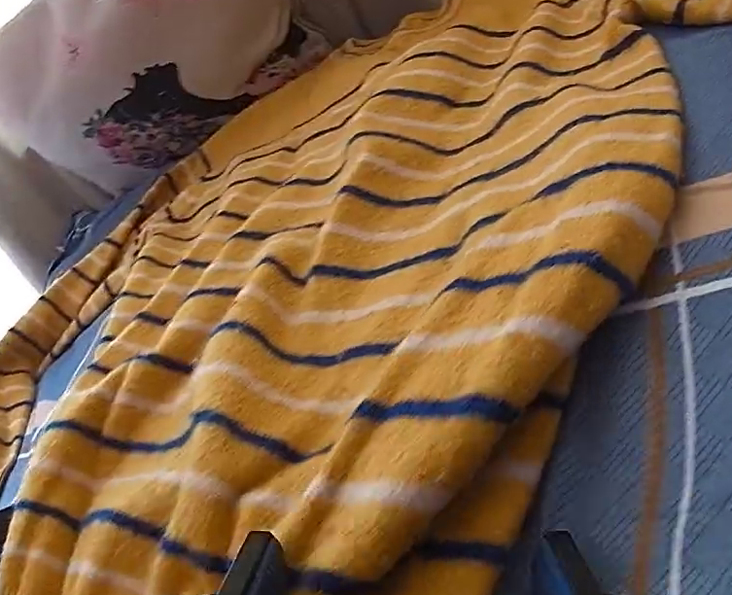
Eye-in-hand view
Question: Which one is farther, camera-wise: the surface at column 80, row 541 or the surface at column 74, row 133?
Answer: the surface at column 74, row 133

Question: Please report how much more distance separates the camera from the surface at column 139, row 232 than from the surface at column 614, row 499. I need it in millimeters.
Answer: about 400 mm

Question: How far off is the surface at column 623, row 330 from whoever took this picture (millimeters)?
Answer: about 146 mm

Question: The surface at column 139, row 232 from the surface at column 27, row 124, distance (millimeters)?
Answer: about 211 mm

Question: Estimate the camera's range to the surface at column 618, row 298. I need it in millimeters.
Answer: about 138 mm

